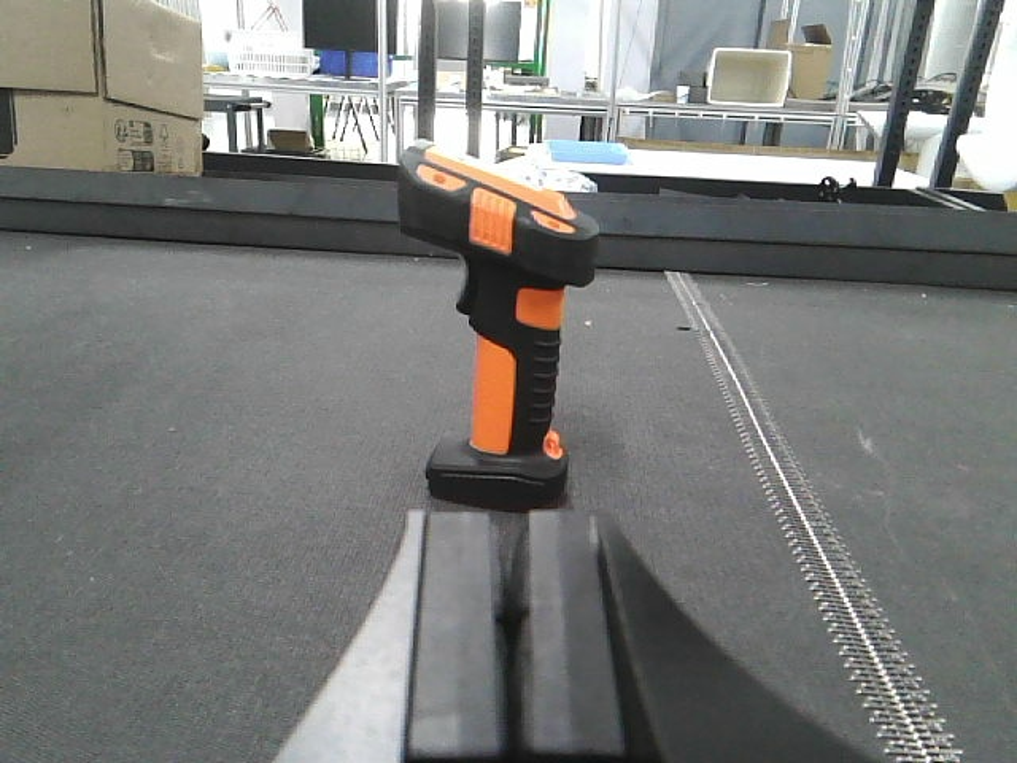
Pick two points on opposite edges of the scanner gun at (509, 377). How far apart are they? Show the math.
True size ≈ 17.8 cm
Endpoints: (494, 165), (518, 504)
Size in the image = √((518 − 494)² + (504 − 165)²) = 340 px
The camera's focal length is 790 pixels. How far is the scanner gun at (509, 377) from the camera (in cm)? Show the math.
Depth = focal length × true size ÷ size in the image = 790 × 17.8 ÷ 340 = 41.4 cm
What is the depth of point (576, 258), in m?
0.375
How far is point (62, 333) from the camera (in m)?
0.645
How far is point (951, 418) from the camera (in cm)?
56.7
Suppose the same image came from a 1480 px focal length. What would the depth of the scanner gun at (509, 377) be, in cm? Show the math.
Depth = focal length × true size ÷ size in the image = 1480 × 17.8 ÷ 340 = 77.5 cm
